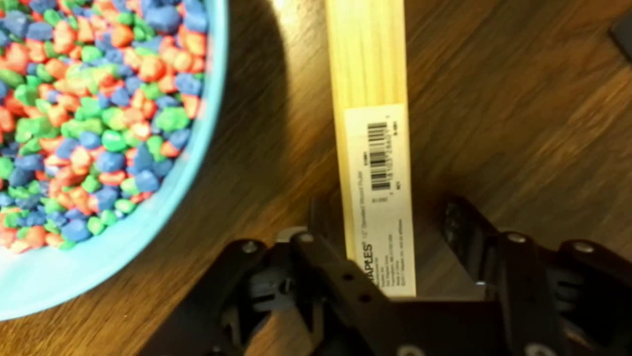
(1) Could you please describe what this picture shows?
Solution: A black gripper is over a brown wooden surface, with a wooden ruler bearing a white barcode label between its jaws and a light blue container of colourful pebbles to the left.
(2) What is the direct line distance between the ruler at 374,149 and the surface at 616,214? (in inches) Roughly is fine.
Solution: 5 in
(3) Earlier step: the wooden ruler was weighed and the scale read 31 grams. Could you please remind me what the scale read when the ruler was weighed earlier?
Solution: 31 grams
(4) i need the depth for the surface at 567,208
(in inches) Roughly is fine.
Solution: 7 in
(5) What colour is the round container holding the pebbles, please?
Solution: The container is light blue.
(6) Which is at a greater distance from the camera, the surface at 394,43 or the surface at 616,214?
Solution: The surface at 616,214
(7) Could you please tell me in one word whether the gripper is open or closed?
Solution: Open
